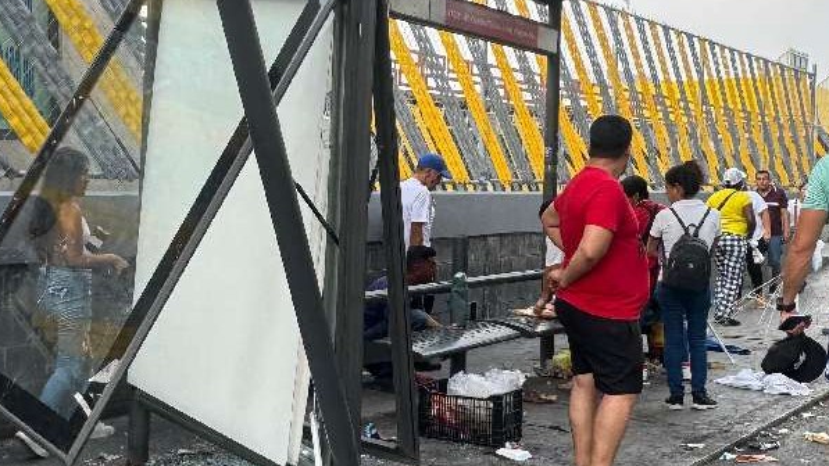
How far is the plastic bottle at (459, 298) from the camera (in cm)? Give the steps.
Opposite edges: (457, 272), (462, 324)
Real size ≈ 38.9 cm
Apparent size = √((462 - 457)² + (324 - 272)²) = 52 px
Focal length ≈ 1160 px
Distance from the camera = focal length × real size / apparent size = 1160 × 38.9 / 52 = 867.8 cm
